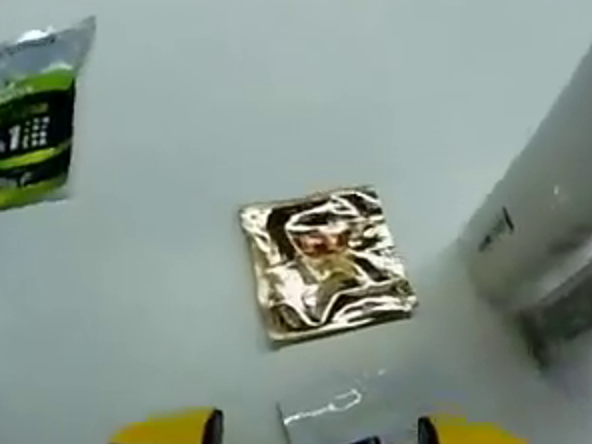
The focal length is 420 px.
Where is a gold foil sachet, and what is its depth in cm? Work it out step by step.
Position in the image: (331, 275)
Endpoints: (256, 277), (393, 246)
Size in pixels = sqrt((393 - 256)^2 + (277 - 246)^2) = 140 px
Physical size ≈ 6.2 cm
Distance from the camera = focal length * physical size / size in pixels = 420 * 6.2 / 140 = 18.6 cm
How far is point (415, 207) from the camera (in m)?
0.201
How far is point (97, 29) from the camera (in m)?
0.247
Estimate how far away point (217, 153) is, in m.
0.201
